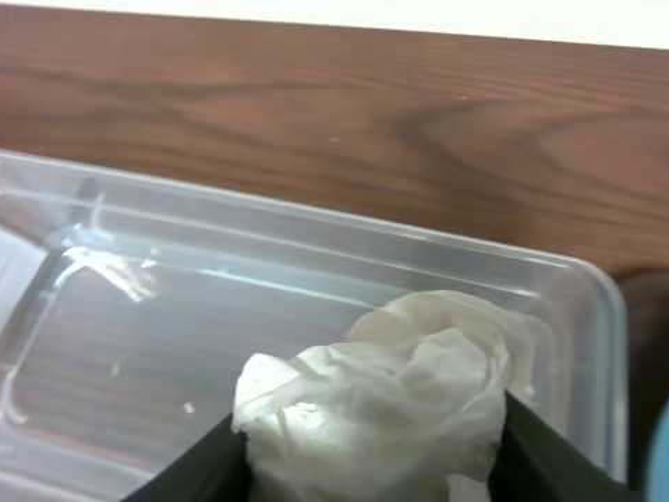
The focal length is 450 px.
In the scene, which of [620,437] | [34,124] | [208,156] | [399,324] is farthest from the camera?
[34,124]

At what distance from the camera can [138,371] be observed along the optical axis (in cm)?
27.4

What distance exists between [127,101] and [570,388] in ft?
1.223

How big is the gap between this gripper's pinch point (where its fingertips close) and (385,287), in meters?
0.175

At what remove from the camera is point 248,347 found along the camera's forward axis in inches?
10.66

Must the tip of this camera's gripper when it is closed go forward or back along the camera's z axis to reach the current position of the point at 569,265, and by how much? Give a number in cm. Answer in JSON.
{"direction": "forward", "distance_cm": 6.7}

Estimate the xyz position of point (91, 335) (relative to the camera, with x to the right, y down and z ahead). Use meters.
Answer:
(-0.146, 0.051, 0.287)

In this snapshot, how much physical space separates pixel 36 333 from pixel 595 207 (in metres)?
0.358

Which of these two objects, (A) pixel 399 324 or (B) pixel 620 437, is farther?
(B) pixel 620 437

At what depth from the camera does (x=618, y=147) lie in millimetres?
294

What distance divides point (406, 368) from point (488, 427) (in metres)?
0.017

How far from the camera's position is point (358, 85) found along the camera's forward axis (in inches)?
13.63

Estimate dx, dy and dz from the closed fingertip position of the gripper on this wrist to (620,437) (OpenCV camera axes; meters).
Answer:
(0.085, 0.027, 0.044)

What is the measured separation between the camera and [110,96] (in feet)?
1.227

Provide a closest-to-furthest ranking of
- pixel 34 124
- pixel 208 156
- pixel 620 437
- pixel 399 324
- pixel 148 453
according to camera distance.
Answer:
pixel 399 324 → pixel 620 437 → pixel 148 453 → pixel 208 156 → pixel 34 124

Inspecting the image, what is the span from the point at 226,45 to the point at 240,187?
0.467ft

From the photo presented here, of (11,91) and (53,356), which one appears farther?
(11,91)

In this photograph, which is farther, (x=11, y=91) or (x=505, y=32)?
(x=11, y=91)

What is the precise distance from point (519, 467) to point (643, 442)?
210mm

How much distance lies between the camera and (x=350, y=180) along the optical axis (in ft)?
1.023

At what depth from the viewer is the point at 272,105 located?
0.349 meters

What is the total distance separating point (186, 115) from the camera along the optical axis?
1.167 ft

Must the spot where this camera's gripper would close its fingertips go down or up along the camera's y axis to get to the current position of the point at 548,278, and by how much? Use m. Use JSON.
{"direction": "up", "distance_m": 0.023}

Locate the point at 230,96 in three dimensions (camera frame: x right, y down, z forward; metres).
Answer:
(-0.079, -0.119, 0.359)

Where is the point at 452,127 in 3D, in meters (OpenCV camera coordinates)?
(0.085, -0.089, 0.319)

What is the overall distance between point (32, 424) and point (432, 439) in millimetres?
280

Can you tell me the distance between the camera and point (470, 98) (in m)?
0.328
